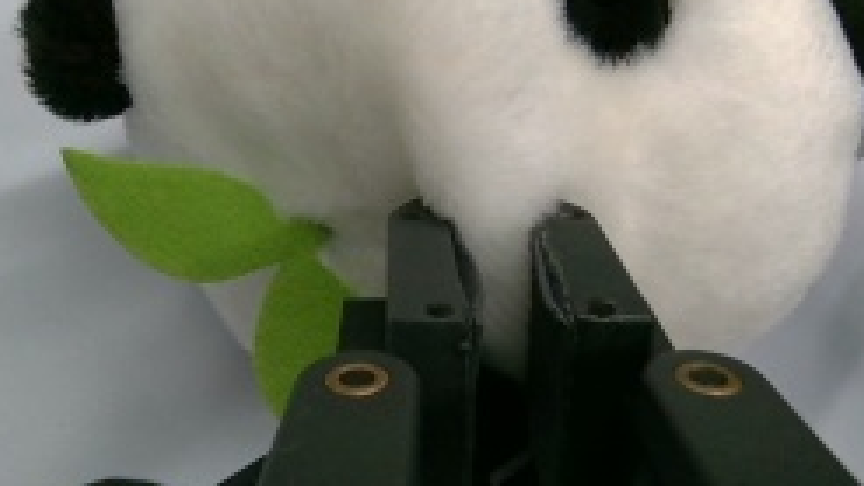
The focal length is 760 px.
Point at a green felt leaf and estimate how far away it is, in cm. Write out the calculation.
Pixel: (187, 215)
Edge pixels: (184, 276), (199, 169)
Apparent size = √((199 - 184)² + (276 - 169)²) = 108 px
Physical size ≈ 1.9 cm
Distance = focal length · physical size / apparent size = 760 · 1.9 / 108 = 13.4 cm
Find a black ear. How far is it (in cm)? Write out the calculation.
Pixel: (68, 19)
Edge pixels: (26, 55), (116, 42)
Apparent size = √((116 - 26)² + (55 - 42)²) = 91 px
Physical size ≈ 1.6 cm
Distance = focal length · physical size / apparent size = 760 · 1.6 / 91 = 13.4 cm
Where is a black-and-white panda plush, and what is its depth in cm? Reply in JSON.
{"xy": [494, 8], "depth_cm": 11.1}
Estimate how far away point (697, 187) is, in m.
0.103
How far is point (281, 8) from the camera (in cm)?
12.1
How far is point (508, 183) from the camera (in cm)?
9.7
